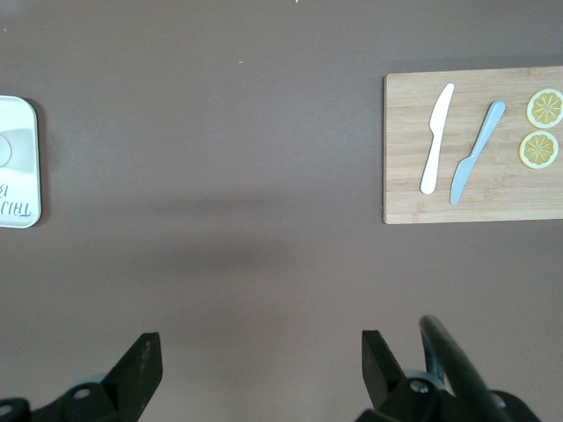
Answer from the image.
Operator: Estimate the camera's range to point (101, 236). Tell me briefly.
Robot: Maybe 23.4 inches.
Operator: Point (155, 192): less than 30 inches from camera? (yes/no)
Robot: yes
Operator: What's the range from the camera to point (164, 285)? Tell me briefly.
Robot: That's 23.8 inches.
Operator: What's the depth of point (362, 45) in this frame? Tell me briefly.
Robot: That's 20.9 inches.
